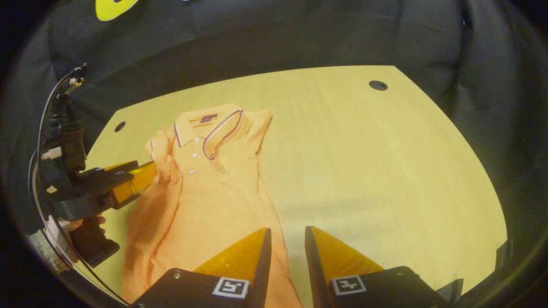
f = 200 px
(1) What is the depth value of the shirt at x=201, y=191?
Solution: 12.6 inches
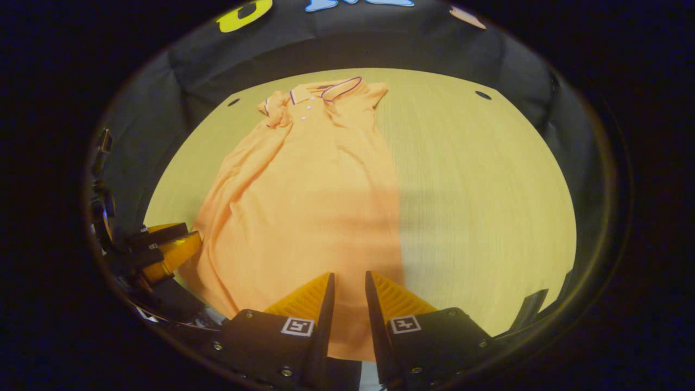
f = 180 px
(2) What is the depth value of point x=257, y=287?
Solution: 6.4 inches
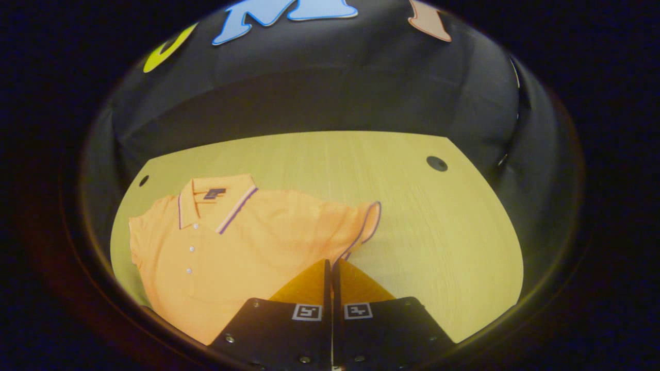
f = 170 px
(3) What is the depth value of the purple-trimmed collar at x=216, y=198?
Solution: 9.9 inches
